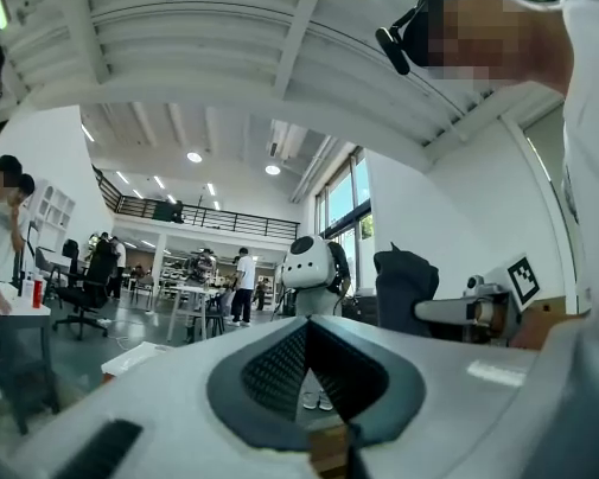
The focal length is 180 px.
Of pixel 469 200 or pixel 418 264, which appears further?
pixel 469 200

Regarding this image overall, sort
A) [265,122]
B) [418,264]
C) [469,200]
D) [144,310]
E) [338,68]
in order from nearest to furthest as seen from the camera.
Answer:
[418,264]
[338,68]
[469,200]
[144,310]
[265,122]

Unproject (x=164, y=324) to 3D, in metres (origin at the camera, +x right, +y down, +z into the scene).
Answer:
(-2.370, 1.508, 2.576)

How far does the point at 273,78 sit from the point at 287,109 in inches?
13.17

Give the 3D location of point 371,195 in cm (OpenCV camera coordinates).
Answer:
(133.1, -81.6, 309.4)

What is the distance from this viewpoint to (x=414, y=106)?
52.71 inches

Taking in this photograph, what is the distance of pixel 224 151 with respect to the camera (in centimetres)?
648.4

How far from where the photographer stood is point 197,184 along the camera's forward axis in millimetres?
6924

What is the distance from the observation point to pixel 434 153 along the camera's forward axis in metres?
1.742

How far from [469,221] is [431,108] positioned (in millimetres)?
1234

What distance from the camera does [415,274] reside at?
193mm

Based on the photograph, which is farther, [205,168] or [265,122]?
[205,168]

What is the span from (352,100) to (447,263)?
1.988m

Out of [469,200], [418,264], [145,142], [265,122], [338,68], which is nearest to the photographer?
[418,264]

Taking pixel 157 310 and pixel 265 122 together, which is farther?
pixel 265 122

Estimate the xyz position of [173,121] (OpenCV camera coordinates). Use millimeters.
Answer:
(-4659, -4292, 5049)

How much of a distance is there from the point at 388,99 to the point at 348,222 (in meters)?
3.120

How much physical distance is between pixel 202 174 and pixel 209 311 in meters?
6.247

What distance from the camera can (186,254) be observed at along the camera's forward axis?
22.135 feet

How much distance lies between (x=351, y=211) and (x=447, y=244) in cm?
266.9

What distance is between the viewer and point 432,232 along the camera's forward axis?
185.9 centimetres

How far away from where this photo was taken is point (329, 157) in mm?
5040

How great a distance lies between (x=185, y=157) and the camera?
650.4cm
